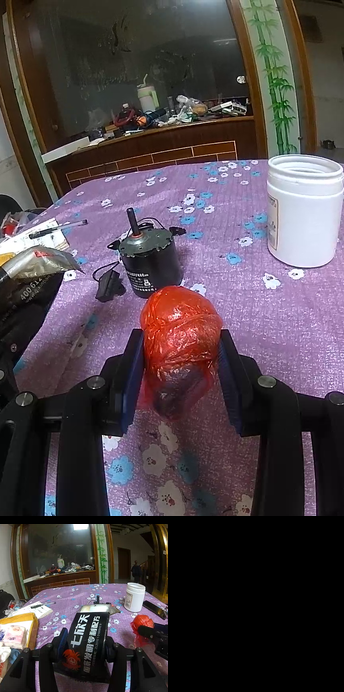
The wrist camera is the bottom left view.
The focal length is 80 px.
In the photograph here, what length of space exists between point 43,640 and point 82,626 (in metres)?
0.16

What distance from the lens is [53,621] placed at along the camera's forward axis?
27.0 centimetres

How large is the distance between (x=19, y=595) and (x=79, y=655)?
1.68 metres

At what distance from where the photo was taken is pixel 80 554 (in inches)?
41.27

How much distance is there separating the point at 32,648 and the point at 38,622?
13.2cm

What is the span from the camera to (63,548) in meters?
0.98

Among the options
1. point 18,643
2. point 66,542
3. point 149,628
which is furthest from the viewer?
point 66,542

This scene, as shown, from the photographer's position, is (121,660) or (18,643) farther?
(18,643)

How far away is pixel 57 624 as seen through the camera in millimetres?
244

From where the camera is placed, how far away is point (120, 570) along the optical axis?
3952 mm

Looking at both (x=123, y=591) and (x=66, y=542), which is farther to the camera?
(x=66, y=542)

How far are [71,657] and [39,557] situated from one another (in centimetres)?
151.8

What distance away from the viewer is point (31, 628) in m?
0.18

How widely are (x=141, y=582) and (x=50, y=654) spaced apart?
3.41 meters

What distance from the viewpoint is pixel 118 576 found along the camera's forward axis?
4147 millimetres

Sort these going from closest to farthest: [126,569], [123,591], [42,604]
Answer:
[42,604] < [123,591] < [126,569]

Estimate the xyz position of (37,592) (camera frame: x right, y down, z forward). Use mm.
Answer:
(-770, -258, 1147)

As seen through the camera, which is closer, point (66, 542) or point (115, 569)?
point (66, 542)

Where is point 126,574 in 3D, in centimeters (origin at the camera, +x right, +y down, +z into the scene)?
(250.8, -195.6, 398.0)

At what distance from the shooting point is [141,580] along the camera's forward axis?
240.0cm

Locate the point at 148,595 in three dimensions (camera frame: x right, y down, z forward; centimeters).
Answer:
(42.3, -8.0, 39.7)

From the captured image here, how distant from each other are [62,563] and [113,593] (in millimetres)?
1051

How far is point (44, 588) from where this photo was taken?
1.11 m
